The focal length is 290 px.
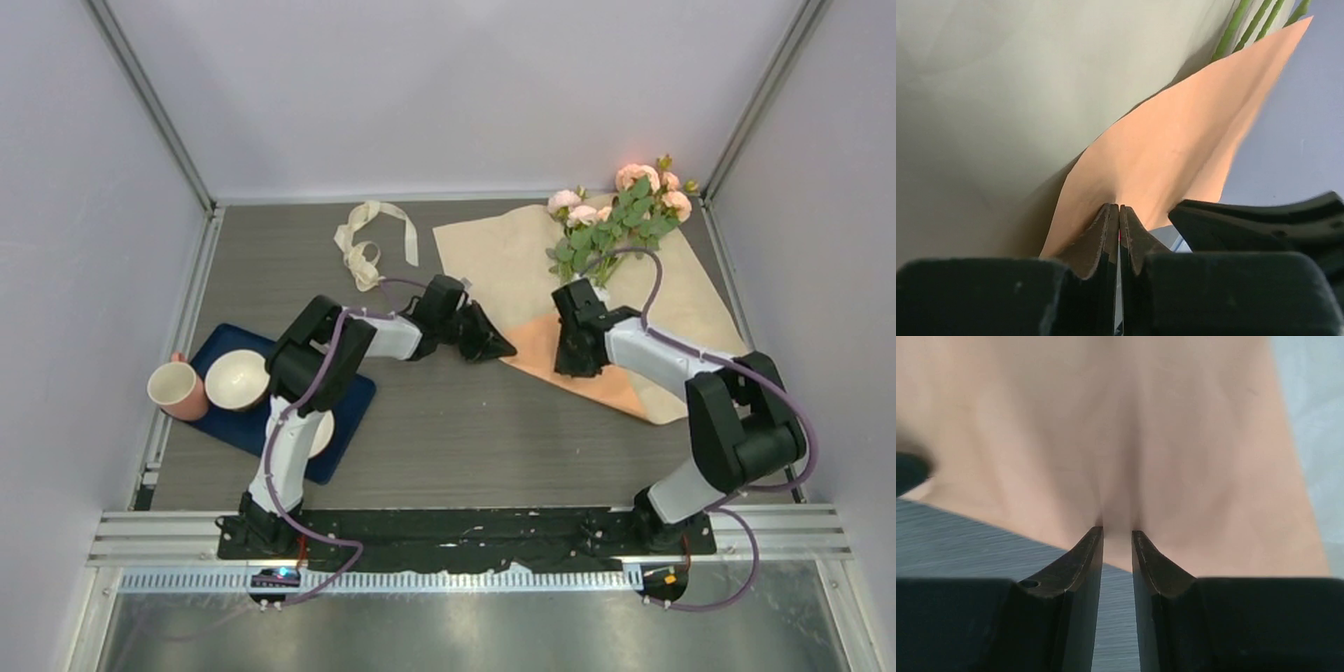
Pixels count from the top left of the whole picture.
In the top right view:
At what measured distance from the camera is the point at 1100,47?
81 mm

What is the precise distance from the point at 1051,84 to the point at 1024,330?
0.058m

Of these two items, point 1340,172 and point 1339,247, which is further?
point 1340,172

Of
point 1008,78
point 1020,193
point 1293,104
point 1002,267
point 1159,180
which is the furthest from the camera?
point 1293,104

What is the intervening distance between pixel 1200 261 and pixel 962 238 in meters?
0.061

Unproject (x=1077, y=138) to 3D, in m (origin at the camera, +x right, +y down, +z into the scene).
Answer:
(-0.013, -0.009, 0.092)

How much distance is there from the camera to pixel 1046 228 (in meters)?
0.102

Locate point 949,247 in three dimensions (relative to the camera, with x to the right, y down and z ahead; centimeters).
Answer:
(-4.0, 1.9, 6.8)

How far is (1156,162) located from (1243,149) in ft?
1.647

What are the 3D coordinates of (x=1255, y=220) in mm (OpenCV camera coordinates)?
(104, 40, 218)

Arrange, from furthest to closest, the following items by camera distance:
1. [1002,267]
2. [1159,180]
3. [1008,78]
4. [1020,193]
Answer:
[1159,180], [1020,193], [1008,78], [1002,267]

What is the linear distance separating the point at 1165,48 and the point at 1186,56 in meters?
0.029

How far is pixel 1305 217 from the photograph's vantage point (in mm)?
207

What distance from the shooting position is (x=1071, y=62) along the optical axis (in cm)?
7.4

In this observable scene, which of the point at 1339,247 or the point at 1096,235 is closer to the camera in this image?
the point at 1096,235

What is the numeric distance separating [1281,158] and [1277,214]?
409 millimetres

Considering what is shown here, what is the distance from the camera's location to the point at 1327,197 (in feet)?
0.694

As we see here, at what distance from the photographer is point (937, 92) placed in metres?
0.050

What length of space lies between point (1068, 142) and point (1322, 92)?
1.804 feet

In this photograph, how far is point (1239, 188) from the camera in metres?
0.646

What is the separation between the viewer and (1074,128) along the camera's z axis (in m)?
0.088

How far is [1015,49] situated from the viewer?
0.193 feet
